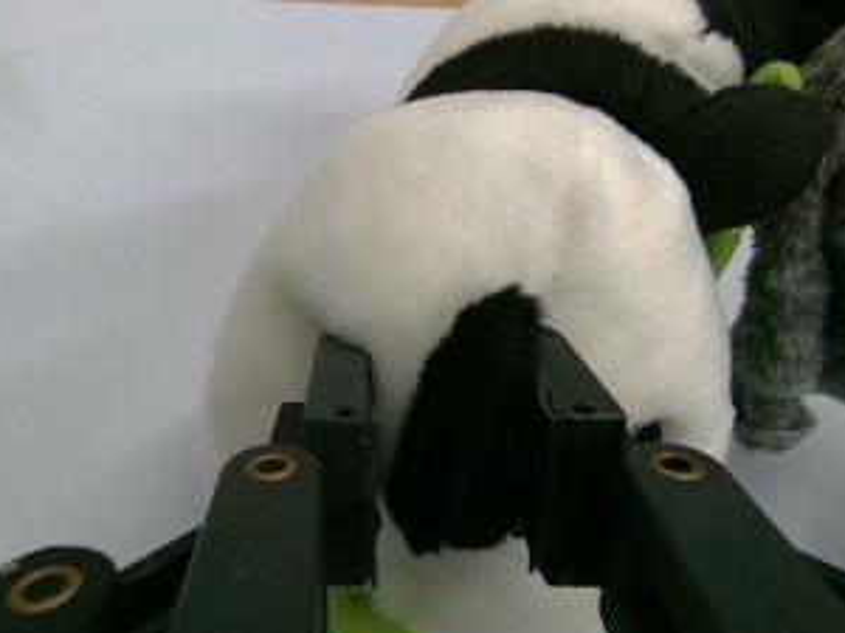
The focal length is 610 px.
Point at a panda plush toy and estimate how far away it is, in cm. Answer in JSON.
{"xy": [505, 212], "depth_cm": 9.1}
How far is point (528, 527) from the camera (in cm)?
8.7
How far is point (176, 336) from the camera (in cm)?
19.5
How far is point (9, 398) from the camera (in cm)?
16.2
